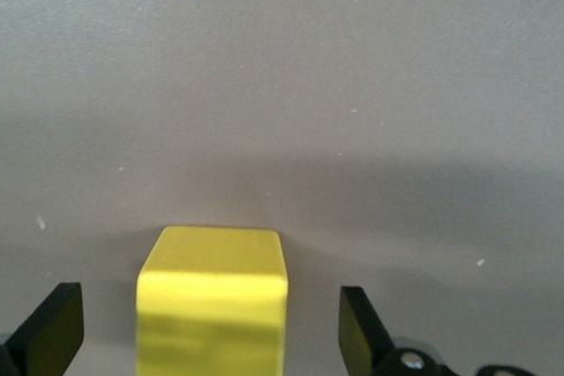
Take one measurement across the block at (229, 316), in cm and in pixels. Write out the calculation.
True size ≈ 4.9 cm
Edges: (137, 316), (285, 316)
Size in pixels = 285 − 137 = 148 px
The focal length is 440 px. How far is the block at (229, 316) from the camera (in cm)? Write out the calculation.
Depth = focal length × true size ÷ size in pixels = 440 × 4.9 ÷ 148 = 14.6 cm
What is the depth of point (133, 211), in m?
0.19
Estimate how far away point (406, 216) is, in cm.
18.7
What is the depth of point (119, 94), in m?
0.18
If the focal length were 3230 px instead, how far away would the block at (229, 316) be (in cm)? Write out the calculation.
Depth = focal length × true size ÷ size in pixels = 3230 × 4.9 ÷ 148 = 106.9 cm
